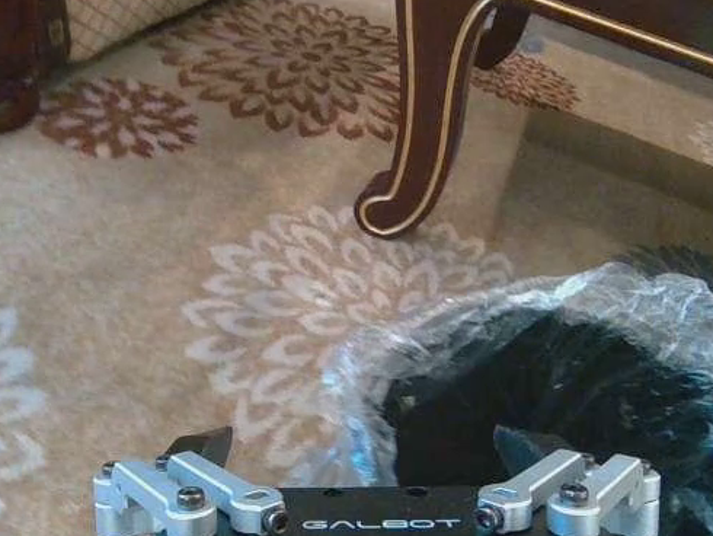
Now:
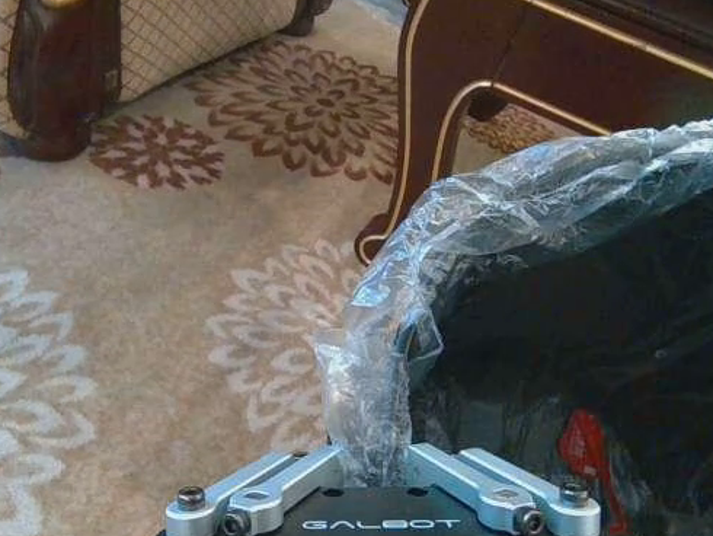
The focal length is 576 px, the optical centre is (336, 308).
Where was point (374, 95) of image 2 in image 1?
[365, 47]
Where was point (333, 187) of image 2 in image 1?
[326, 147]
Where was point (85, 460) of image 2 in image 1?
[31, 494]
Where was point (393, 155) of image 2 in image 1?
[391, 107]
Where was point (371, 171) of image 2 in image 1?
[368, 127]
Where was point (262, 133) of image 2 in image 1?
[241, 92]
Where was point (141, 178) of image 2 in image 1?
[101, 148]
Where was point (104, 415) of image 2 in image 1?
[55, 434]
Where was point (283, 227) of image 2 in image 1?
[269, 195]
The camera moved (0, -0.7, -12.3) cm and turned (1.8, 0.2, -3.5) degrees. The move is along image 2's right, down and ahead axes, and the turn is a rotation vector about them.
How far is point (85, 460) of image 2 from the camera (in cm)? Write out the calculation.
Match in image 1: (31, 494)
Lens distortion: small
With the camera's turn undone = (31, 494) rotated by (-1.8, -0.2, 3.5) degrees = (14, 495)
Disparity in x = 14 - 85 = -71 px
Pixels from centre = 14 - 336 = -322 px
Depth = (focal length * move right - pixels from centre * move ahead) / disparity = (576 * 0 - (-322) * (-12.3)) / (-71) = (0 - 3960.6) / (-71) = -3960.6 / (-71) = 55.8 cm
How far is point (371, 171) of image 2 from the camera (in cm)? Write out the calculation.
Match in image 1: (368, 127)
Lens distortion: small
With the camera's turn undone = (368, 127) rotated by (-1.8, -0.2, 3.5) degrees = (376, 149)
Disparity in y = 149 - 171 = -22 px
Pixels from centre = 149 - 308 = -159 px
Depth = (focal length * move down - pixels from centre * move ahead) / disparity = (576 * (-0.7) - (-159) * (-12.3)) / (-22) = (-403.2 - 1955.7) / (-22) = -2358.9 / (-22) = 107.2 cm
